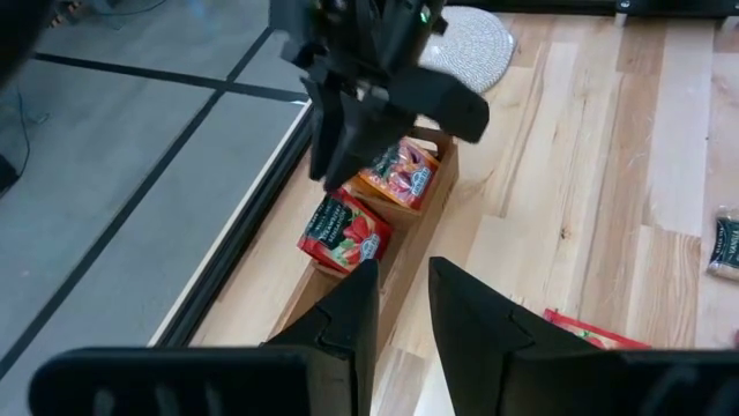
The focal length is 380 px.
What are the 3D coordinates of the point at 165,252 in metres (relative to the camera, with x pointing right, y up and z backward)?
(-0.864, -0.170, -1.561)

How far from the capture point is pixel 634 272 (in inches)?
12.12

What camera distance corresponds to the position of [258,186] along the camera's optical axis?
0.43 meters

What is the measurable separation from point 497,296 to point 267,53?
2.36 meters

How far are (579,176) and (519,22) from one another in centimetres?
25.6

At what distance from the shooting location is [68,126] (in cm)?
224.1

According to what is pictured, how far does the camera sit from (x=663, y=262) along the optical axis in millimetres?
306

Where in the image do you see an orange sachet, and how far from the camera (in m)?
(400, 175), 0.346 m

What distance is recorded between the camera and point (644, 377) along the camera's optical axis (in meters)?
0.04

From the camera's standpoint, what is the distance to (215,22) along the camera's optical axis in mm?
2511

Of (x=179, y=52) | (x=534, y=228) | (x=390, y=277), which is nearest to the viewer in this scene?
(x=390, y=277)

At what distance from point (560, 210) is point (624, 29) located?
272mm

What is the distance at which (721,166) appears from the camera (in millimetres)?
335

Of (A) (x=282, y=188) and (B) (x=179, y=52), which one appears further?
(B) (x=179, y=52)

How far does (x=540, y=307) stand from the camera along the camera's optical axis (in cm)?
31.1

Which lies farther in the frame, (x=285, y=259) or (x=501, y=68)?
(x=501, y=68)

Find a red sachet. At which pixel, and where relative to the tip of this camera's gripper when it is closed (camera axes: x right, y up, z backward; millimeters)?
(344, 231), offset (-34, 2, -218)

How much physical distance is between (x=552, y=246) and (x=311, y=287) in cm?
21.8

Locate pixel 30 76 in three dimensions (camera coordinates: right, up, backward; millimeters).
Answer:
(-2454, 970, -2666)
